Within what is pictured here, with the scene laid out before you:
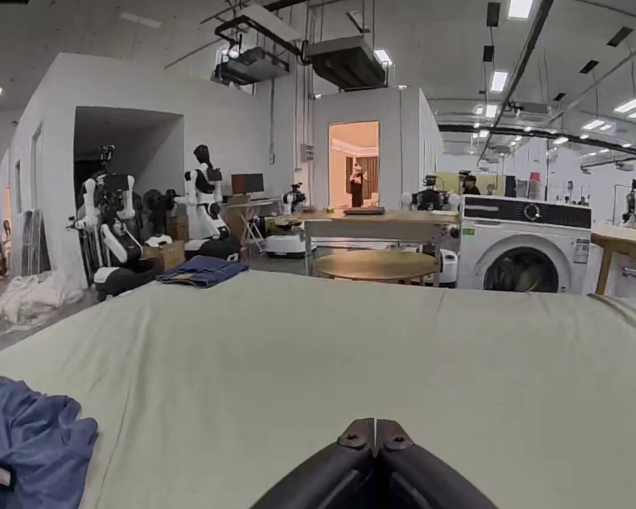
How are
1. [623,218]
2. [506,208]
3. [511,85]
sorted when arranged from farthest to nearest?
1. [511,85]
2. [623,218]
3. [506,208]

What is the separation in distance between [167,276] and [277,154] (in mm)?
5575

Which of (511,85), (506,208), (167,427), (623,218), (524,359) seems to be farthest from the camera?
(511,85)

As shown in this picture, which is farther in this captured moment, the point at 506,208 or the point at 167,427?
the point at 506,208

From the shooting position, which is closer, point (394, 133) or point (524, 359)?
point (524, 359)

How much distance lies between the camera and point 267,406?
375 mm

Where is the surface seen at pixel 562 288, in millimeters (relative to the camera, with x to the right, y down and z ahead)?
(1044, 122, 1005)

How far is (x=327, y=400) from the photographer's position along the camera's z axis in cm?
38.2

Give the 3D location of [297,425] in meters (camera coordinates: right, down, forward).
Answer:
(-0.032, 0.208, 0.335)

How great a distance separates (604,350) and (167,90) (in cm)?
561.4

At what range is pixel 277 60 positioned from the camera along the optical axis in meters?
5.233

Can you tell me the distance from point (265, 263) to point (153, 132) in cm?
348.6

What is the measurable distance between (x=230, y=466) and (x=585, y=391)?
500 millimetres

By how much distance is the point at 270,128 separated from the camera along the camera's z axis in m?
6.116

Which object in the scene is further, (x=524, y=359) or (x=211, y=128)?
(x=211, y=128)

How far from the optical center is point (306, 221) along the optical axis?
1561 millimetres

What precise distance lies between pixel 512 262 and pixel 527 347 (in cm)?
84.1

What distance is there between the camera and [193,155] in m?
4.778

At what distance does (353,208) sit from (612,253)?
1.331 metres

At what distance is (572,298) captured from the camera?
2.124ft

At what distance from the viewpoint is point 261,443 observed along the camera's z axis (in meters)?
0.305

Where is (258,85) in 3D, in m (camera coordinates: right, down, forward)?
(-1.407, -3.657, 5.965)

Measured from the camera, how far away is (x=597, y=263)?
3.102ft
